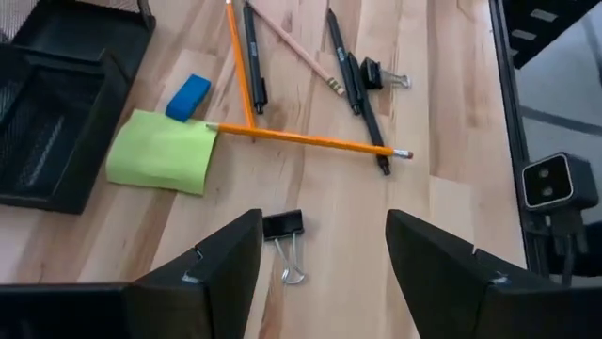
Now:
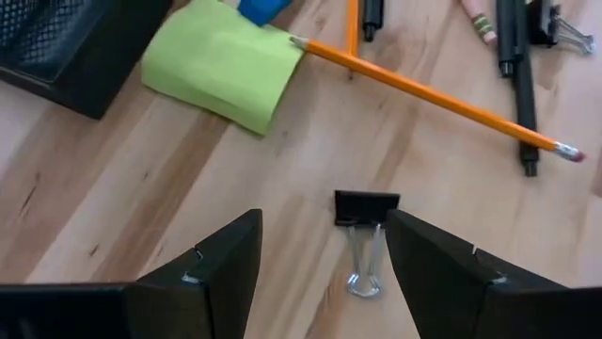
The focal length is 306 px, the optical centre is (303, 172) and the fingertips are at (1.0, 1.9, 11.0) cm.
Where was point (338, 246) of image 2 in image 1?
[270, 255]
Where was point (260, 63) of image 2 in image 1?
[188, 147]
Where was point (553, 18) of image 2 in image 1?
[378, 70]
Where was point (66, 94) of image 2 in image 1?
[55, 202]
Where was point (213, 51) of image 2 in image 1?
[154, 148]
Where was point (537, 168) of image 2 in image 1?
[389, 168]
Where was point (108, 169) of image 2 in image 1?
[95, 247]
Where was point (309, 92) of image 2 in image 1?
[228, 157]
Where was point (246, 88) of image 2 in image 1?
[183, 166]
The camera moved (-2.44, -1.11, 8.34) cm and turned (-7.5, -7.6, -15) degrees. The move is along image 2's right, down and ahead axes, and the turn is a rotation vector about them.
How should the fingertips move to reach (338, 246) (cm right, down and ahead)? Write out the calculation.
In image 1: (270, 255)
Lens distortion: small
Corrected for the turn = (270, 255) rotated by (7.5, 7.6, 15) degrees = (296, 207)
Parallax in x = 296 - 338 = -42 px
Pixels from centre = 296 - 303 = -7 px
Depth = (focal length × move right - pixels from centre × move ahead) / parallax = (306 × (-2.44) - (-7) × 8.34) / (-42) = (-746.64 - (-58.38)) / (-42) = -688.26 / (-42) = 16.4 cm
Right of the camera = (x - centre x) × depth / focal length = (338 - 303) × 16.4 / 306 = 1.9 cm
Down from the camera = (y - centre y) × depth / focal length = (246 - 172) × 16.4 / 306 = 4.0 cm
From the fingertips = (right, down, depth) - fingertips = (1.9, 4.0, 16.4) - (1.0, 1.9, 11.0) = (0.9, 2.1, 5.4) cm
Would closing now pinch that exact spot? no
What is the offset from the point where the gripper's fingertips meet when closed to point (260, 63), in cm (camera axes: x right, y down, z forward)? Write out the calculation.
In image 1: (188, 147)
Lens distortion: small
Corrected for the turn = (188, 147) rotated by (7.5, 7.6, 15) degrees = (245, 85)
Parallax in y = 85 - 63 = 22 px
Pixels from centre = 85 - 172 = -87 px
Depth = (focal length × move down - pixels from centre × move ahead) / parallax = (306 × (-1.11) - (-87) × 8.34) / 22 = (-339.66 - (-725.58)) / 22 = 385.92 / 22 = 17.5 cm
Right of the camera = (x - centre x) × depth / focal length = (260 - 303) × 17.5 / 306 = -2.5 cm
Down from the camera = (y - centre y) × depth / focal length = (63 - 172) × 17.5 / 306 = -6.2 cm
From the fingertips = (right, down, depth) - fingertips = (-2.5, -6.2, 17.5) - (1.0, 1.9, 11.0) = (-3.5, -8.1, 6.5) cm
Would closing now pinch that exact spot? no
